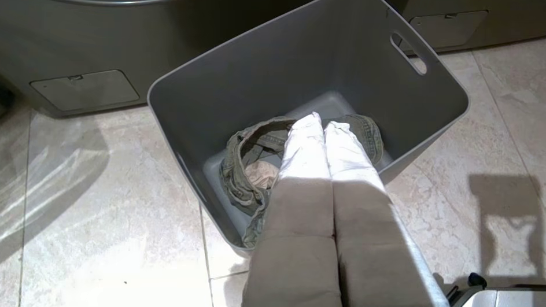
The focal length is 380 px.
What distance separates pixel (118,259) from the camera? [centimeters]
about 69.9 centimeters
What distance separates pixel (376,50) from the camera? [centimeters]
about 60.9 centimeters
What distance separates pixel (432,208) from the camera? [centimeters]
about 72.2 centimeters
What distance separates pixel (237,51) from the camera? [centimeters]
about 53.4 centimeters
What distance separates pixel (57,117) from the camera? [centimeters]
about 78.9 centimeters
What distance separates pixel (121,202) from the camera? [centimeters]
about 74.0 centimeters
